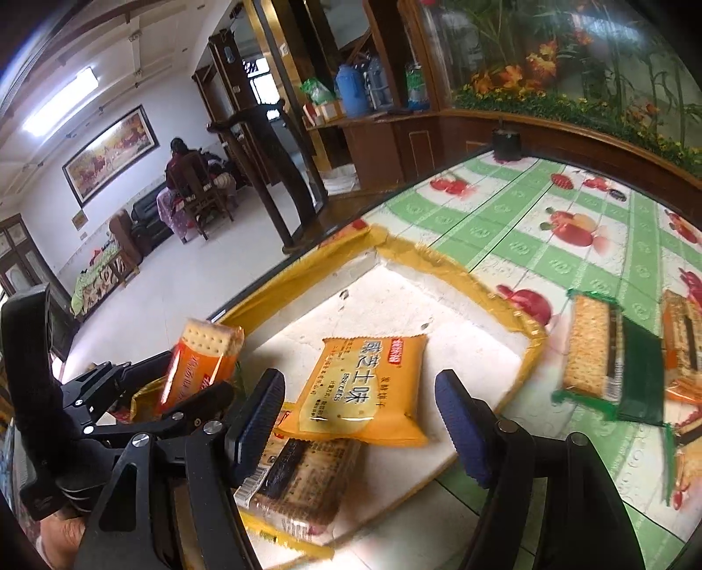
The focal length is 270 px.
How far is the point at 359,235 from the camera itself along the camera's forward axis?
0.242 m

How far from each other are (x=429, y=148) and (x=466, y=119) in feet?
0.892

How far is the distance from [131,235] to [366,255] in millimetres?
4523

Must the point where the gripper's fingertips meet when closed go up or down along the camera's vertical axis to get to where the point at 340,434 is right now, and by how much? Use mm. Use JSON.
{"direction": "down", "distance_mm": 33}

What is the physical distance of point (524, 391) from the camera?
14.9 centimetres

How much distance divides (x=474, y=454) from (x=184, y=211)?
3284mm

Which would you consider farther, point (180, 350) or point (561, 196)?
point (561, 196)

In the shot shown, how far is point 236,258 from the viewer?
2.106 metres

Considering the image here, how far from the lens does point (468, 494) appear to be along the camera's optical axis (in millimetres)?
116

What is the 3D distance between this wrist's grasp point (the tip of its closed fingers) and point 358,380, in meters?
0.027

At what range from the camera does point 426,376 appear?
17.9 cm

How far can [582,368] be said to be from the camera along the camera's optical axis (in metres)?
0.125

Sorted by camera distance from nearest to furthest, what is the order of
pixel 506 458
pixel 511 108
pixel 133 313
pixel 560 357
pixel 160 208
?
pixel 506 458, pixel 560 357, pixel 511 108, pixel 133 313, pixel 160 208

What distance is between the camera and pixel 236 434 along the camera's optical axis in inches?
2.78

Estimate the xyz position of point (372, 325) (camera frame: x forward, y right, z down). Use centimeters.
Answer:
(22.2, 1.2, 1.9)

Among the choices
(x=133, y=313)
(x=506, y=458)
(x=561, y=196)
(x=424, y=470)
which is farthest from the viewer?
(x=133, y=313)

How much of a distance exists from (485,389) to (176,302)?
2.441 meters

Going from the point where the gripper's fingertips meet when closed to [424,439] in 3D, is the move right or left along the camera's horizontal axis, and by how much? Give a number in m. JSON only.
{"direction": "right", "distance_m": 0.033}

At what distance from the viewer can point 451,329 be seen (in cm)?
19.7

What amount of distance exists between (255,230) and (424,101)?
6.290 ft

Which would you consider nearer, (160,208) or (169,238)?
(160,208)

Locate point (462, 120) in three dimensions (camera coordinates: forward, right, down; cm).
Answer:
(99.2, 49.3, -85.6)

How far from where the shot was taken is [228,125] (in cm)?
62.0

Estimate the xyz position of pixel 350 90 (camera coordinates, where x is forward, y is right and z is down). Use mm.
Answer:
(1212, -42, -1225)

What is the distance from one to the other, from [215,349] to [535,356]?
209 mm

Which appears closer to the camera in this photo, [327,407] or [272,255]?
[327,407]

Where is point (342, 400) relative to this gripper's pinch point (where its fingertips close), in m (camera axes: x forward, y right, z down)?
(0.013, -0.010, 0.018)
